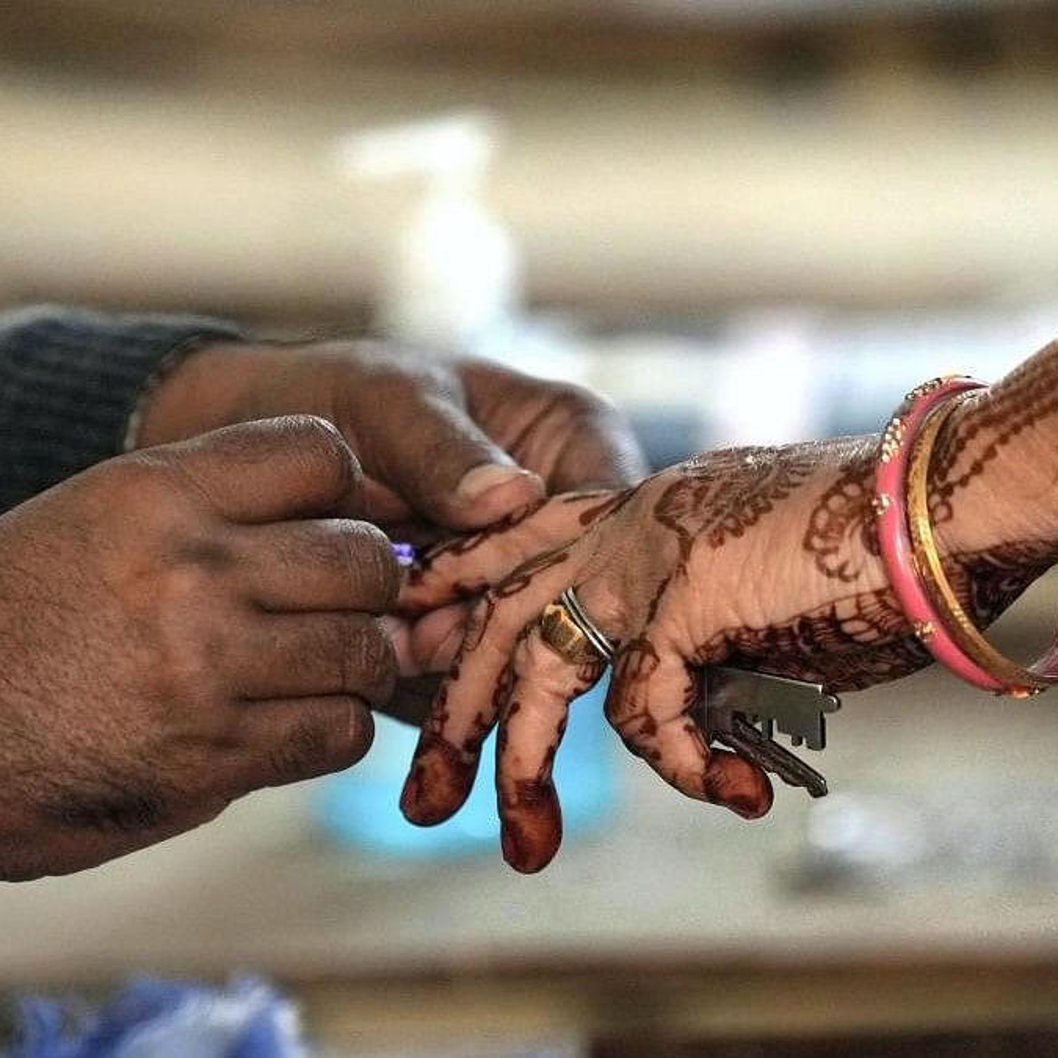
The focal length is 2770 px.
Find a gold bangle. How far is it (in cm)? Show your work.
Pixel: (938, 571)
Edge pixels: (922, 420), (1008, 695)
Apparent span = sqrt((1008 - 922)^2 + (695 - 420)^2) = 288 px
Actual span: about 6.0 cm
Distance = focal length * actual span / apparent span = 2770 * 6.0 / 288 = 57.7 cm
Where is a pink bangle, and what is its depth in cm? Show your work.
Pixel: (898, 530)
Edge pixels: (905, 398), (947, 668)
Apparent span = sqrt((947 - 905)^2 + (668 - 398)^2) = 273 px
Actual span: about 5.7 cm
Distance = focal length * actual span / apparent span = 2770 * 5.7 / 273 = 57.8 cm
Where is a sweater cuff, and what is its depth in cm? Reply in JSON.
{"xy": [43, 408], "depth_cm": 71.2}
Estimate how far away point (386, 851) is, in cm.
104.2
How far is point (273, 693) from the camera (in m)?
0.586
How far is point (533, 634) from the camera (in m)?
0.622
